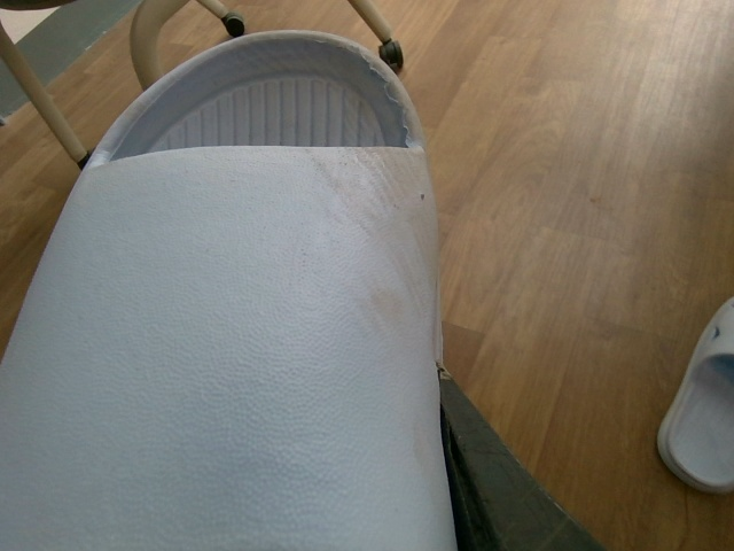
| point x=187, y=269 distance from lens (metres) | 0.066 |
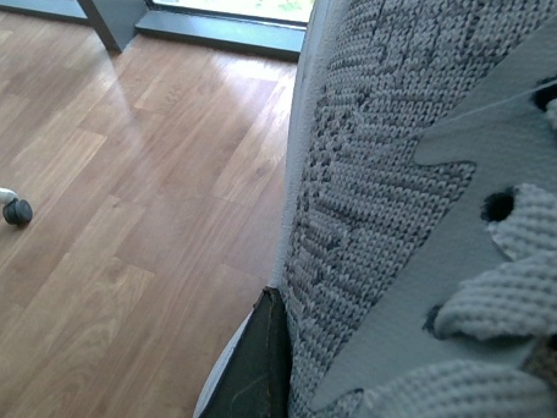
| point x=423, y=65 distance from lens (metres) | 0.075 |
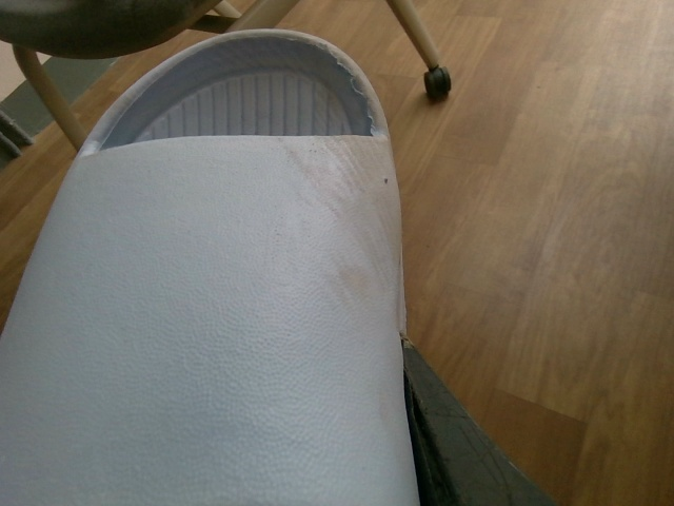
| point x=517, y=341 distance from lens (metres) | 0.538 |
